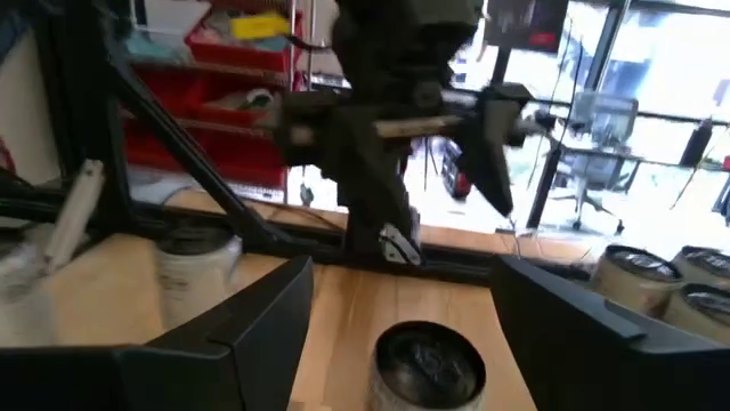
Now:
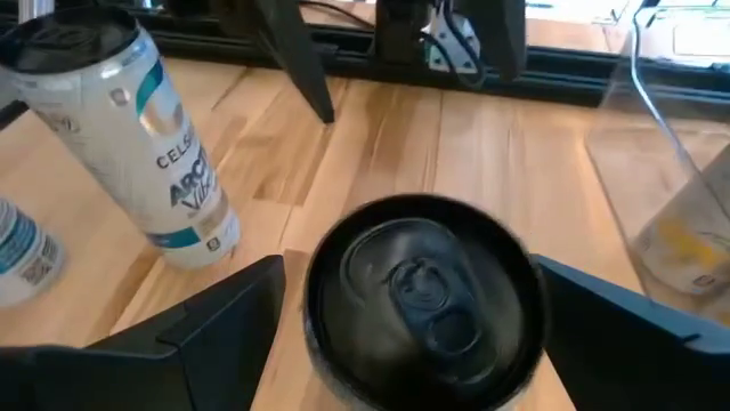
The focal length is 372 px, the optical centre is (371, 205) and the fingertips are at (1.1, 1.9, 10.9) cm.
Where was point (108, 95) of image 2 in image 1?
[211, 271]
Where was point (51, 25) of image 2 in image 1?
[186, 227]
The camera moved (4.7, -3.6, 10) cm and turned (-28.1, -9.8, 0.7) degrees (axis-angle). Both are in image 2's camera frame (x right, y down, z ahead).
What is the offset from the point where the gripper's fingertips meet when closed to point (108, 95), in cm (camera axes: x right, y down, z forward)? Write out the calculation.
In image 1: (211, 271)
Lens distortion: small
With the camera's turn undone = (211, 271) rotated by (28.1, 9.8, -0.7) degrees = (279, 87)
Disparity in x = 279 - 108 = 171 px
Pixels from centre = 279 - 371 = -92 px
Depth = (focal length * move right - pixels from centre * move ahead) / disparity = (372 * 4.7 - (-92) * 10) / 171 = (1748.4 - (-920)) / 171 = 2668.4 / 171 = 15.6 cm
Right of the camera: about -11.2 cm
Down from the camera: about -4.7 cm
From the fingertips = (right, down, depth) - fingertips = (-11.2, -4.7, 15.6) - (1.1, 1.9, 10.9) = (-12.3, -6.6, 4.7) cm
Is that point where the fingertips would close? no
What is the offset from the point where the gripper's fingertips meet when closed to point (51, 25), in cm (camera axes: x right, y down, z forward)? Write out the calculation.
In image 1: (186, 227)
Lens distortion: small
With the camera's turn undone = (186, 227) rotated by (28.1, 9.8, -0.7) degrees = (247, 41)
Disparity in x = 247 - 51 = 196 px
Pixels from centre = 247 - 371 = -124 px
Depth = (focal length * move right - pixels from centre * move ahead) / disparity = (372 * 4.7 - (-124) * 10) / 196 = (1748.4 - (-1240)) / 196 = 2988.4 / 196 = 15.2 cm
Right of the camera: about -13.2 cm
Down from the camera: about -7.5 cm
From the fingertips = (right, down, depth) - fingertips = (-13.2, -7.5, 15.2) - (1.1, 1.9, 10.9) = (-14.3, -9.4, 4.3) cm
Is that point where the fingertips would close? no
